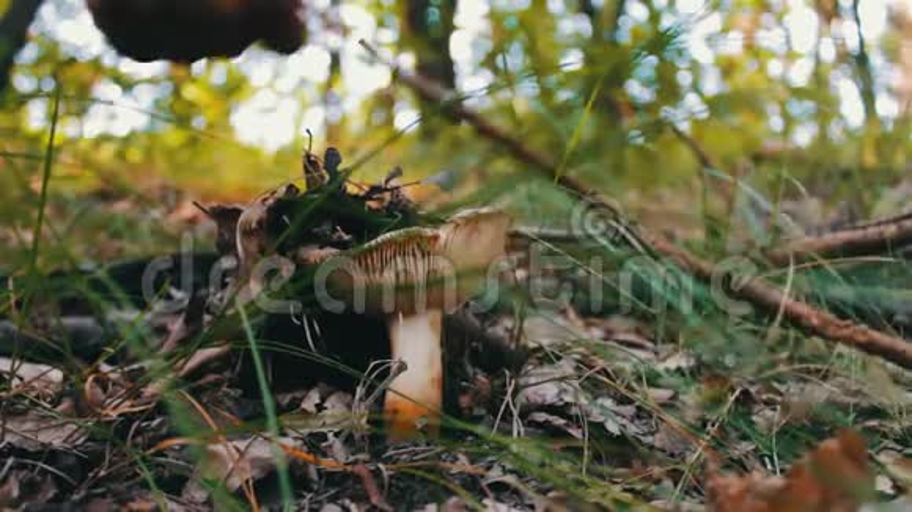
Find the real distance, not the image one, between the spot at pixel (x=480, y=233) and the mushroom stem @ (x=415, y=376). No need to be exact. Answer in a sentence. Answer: A string stretched from the spot at pixel (x=480, y=233) to the mushroom stem @ (x=415, y=376) would measure 2 inches.
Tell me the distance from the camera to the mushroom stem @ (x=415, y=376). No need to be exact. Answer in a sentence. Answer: The distance between the lens and the mushroom stem @ (x=415, y=376) is 19 inches.
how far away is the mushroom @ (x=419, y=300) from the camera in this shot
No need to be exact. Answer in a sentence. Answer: The camera sees the mushroom @ (x=419, y=300) at a depth of 18 inches.
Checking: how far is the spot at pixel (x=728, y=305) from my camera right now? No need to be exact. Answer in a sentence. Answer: The camera is separated from the spot at pixel (x=728, y=305) by 23 inches.
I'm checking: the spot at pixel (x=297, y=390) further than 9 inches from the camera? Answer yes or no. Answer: yes
